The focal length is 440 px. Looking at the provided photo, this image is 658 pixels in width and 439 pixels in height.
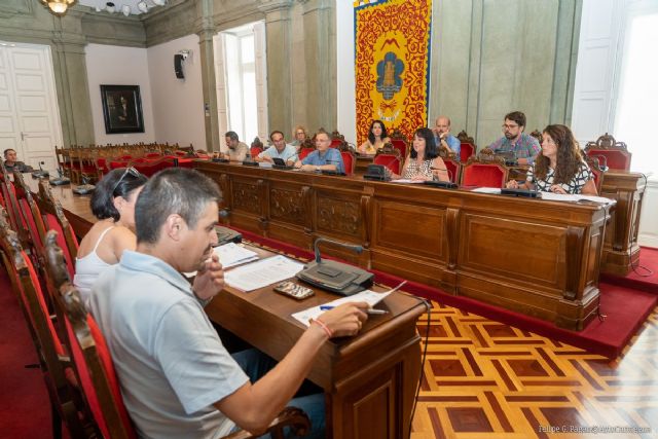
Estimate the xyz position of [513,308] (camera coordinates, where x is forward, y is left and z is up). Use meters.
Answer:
(3.09, -1.30, -0.63)

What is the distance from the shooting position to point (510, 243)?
3041 mm

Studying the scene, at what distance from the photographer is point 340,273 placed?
1550 mm

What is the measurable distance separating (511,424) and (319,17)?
694 centimetres

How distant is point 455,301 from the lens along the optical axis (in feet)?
10.9

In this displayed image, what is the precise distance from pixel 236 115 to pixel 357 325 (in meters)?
9.82

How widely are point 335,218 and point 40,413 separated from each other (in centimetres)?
274

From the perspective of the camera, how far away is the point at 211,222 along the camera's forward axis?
110 cm

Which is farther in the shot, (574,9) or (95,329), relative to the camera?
(574,9)

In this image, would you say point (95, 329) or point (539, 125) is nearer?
point (95, 329)

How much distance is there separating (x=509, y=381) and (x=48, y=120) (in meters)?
12.0

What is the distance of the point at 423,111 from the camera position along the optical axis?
21.0 ft

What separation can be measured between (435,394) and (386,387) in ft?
3.64

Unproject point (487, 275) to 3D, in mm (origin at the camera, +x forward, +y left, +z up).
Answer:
(3205, -1158, -405)

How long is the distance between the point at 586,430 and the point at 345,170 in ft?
13.4

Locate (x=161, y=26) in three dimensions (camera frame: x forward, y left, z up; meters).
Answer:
(11.52, 4.38, 5.06)

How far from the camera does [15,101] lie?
10.3m

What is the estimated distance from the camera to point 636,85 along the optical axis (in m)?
4.89

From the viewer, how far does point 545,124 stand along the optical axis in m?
5.25

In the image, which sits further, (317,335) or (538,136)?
(538,136)

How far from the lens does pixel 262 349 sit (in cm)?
145

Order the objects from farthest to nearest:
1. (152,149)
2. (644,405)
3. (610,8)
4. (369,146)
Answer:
(152,149) → (369,146) → (610,8) → (644,405)

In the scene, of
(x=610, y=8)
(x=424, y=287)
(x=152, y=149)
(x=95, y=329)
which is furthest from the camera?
(x=152, y=149)
